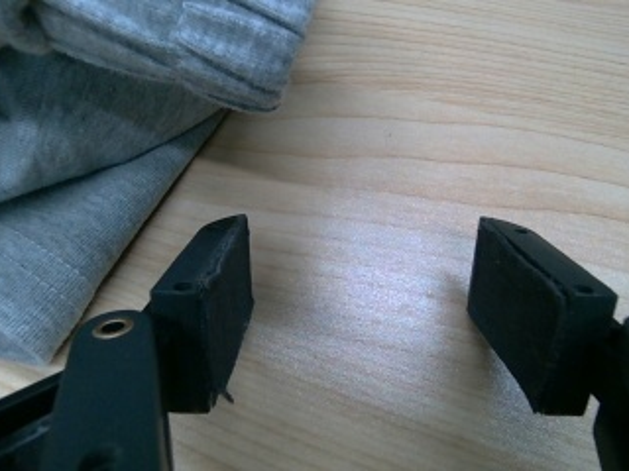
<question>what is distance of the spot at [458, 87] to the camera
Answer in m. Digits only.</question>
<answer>0.143</answer>
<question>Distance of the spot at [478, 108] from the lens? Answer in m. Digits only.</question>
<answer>0.138</answer>
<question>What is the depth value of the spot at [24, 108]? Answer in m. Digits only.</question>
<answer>0.100</answer>
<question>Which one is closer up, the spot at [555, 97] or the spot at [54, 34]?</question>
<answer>spot at [54, 34]</answer>
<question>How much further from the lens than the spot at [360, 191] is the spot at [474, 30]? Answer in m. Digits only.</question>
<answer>0.034</answer>
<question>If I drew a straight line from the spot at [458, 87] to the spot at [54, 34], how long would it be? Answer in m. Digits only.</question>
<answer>0.118</answer>
